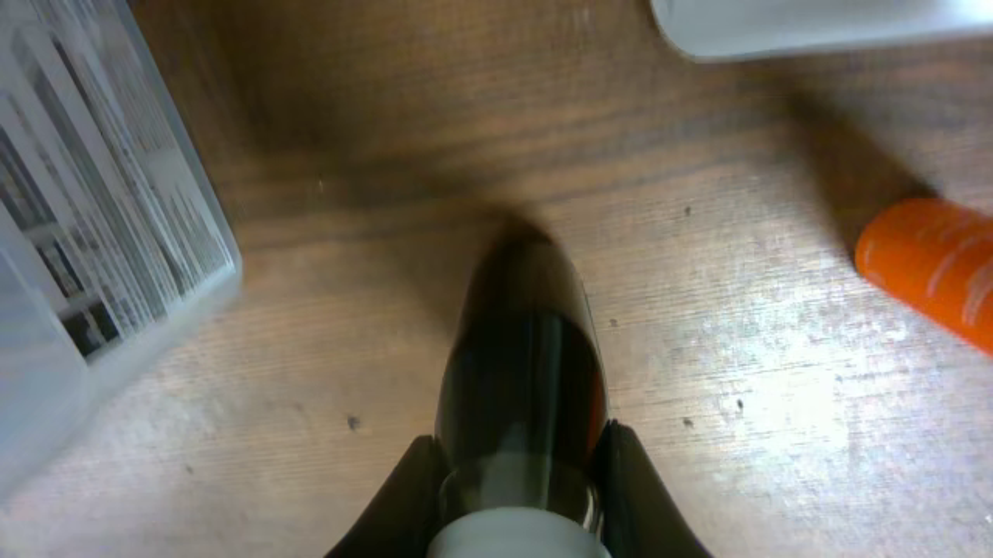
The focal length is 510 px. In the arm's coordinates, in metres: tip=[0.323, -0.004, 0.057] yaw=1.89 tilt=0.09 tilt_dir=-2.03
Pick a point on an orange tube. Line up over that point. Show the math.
Orange tube: at (925, 242)
Going straight down, the gripper lands at: (506, 311)
Gap right in the image ~ 0.102 m
Gap up in the image ~ 0.032 m
Image right, in the arm's axes = (cos(yaw), sin(yaw)) = (cos(1.89), sin(1.89)) = (-0.314, 0.949)
Image up, in the arm's axes = (-sin(yaw), cos(yaw)) = (-0.949, -0.314)
Move = gap right * image right + gap up * image up = 0.102 * (-0.314, 0.949) + 0.032 * (-0.949, -0.314) = (-0.062, 0.087) m
Target = tip + move = (0.323, -0.004) + (-0.062, 0.087) = (0.261, 0.083) m
Length of the move = sqrt((-0.062)**2 + 0.087**2) = 0.107 m
Lined up already (within 0.02 m)? 0.107 >= 0.02, so no
